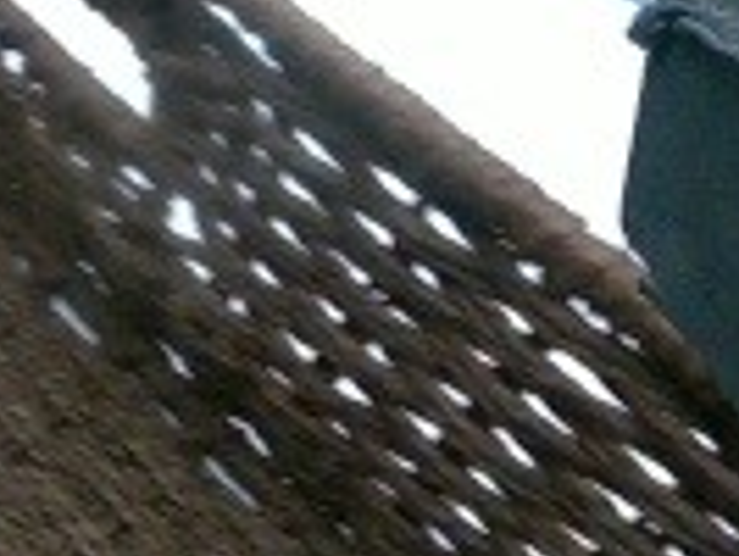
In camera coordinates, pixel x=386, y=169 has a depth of 19.1 centimetres.
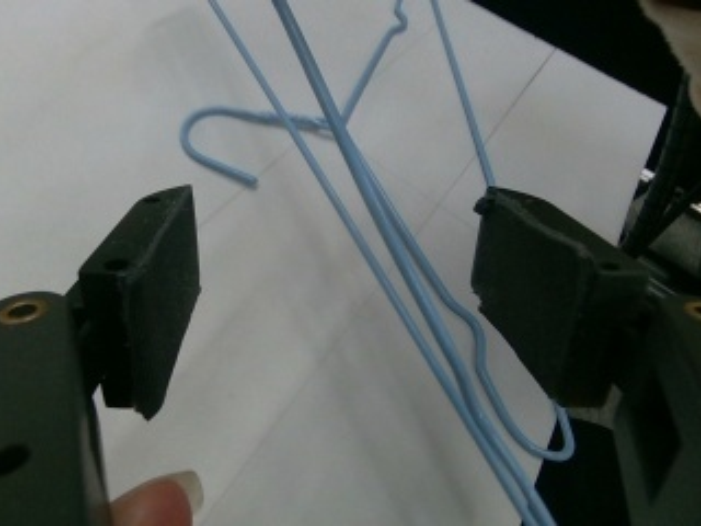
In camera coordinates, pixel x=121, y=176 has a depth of 24.3 centimetres.
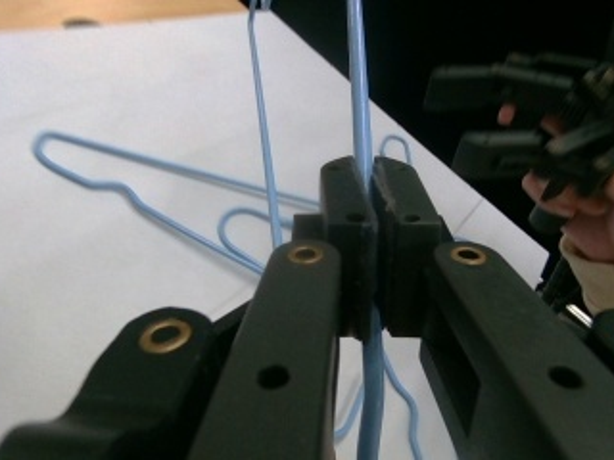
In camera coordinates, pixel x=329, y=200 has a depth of 9.7 centimetres.
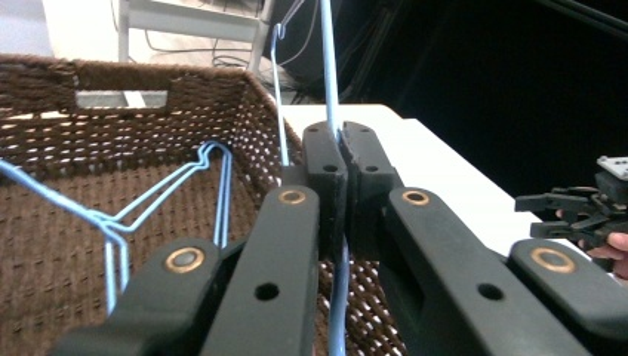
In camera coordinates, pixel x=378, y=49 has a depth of 155.6 centimetres.
